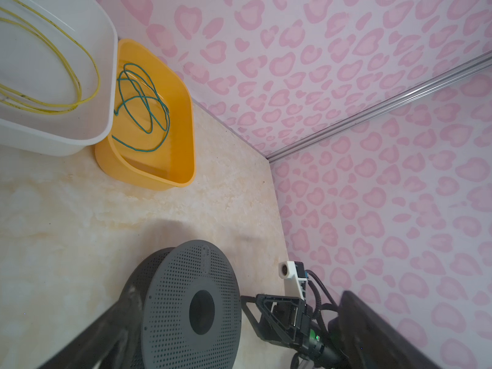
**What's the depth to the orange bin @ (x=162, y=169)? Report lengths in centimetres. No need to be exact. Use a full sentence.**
The orange bin appears at a camera distance of 41 cm.

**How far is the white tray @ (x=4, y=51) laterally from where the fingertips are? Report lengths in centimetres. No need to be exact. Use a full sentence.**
The off-center distance of the white tray from the gripper centerline is 29 cm left.

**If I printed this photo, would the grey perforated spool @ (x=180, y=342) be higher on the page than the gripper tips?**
No.

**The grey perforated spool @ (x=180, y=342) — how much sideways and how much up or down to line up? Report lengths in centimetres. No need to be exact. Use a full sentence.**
Lining the jaws up with the grey perforated spool @ (x=180, y=342) requires a translation of 7 cm left and 20 cm down.

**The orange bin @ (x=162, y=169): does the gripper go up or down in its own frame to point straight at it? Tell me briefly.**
It's down.

